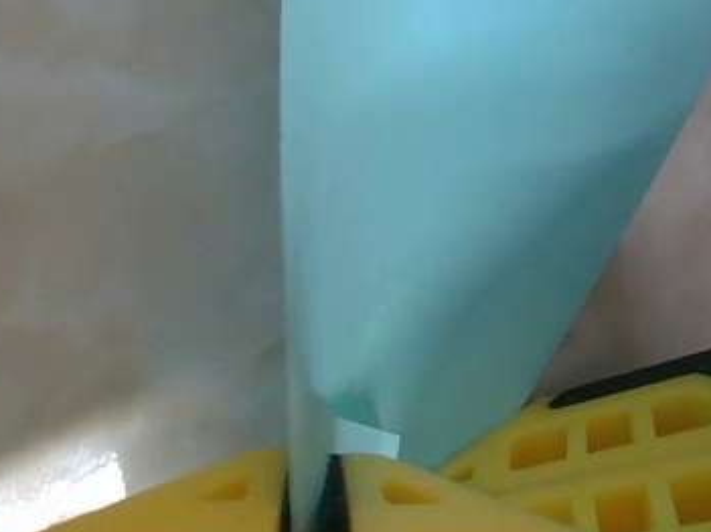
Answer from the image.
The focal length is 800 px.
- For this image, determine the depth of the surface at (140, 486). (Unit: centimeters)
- Roughly 11.9 centimeters from the viewpoint.
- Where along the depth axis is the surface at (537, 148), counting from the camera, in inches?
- About 5.5 inches.
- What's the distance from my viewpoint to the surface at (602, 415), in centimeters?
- Maybe 13.9 centimeters.
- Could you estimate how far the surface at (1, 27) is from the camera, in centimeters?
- It's roughly 9.6 centimeters from the lens.
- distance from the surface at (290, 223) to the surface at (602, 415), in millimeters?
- Best guess: 63 millimeters.
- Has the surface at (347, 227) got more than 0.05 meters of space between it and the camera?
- Yep.
